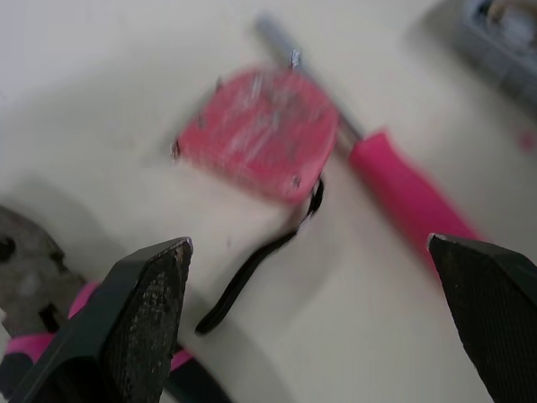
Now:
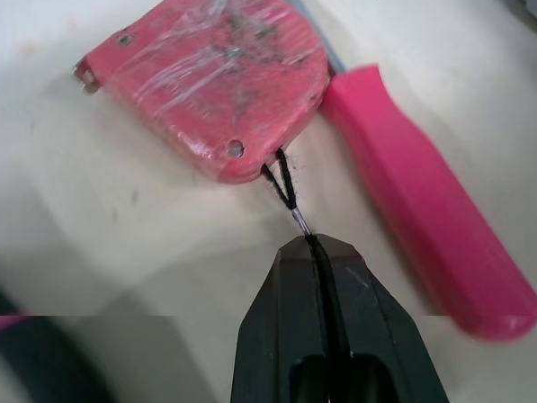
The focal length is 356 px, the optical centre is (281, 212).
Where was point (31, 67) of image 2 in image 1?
[133, 170]
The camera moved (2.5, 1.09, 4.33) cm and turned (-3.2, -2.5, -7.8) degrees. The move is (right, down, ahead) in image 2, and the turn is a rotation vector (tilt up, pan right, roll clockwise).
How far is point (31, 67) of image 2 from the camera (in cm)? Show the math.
Match in image 1: (133, 170)
Lens distortion: small
With the camera's turn undone = (133, 170) rotated by (3.2, 2.5, 7.8) degrees = (158, 132)
Shift in x = 158 - 31 = 127 px
Pixels from centre = 158 - 281 = -123 px
Depth = (focal length × move right - pixels from centre × move ahead) / shift = (356 × 2.5 - (-123) × 4.33) / 127 = (890 - (-532.59)) / 127 = 1422.59 / 127 = 11.2 cm
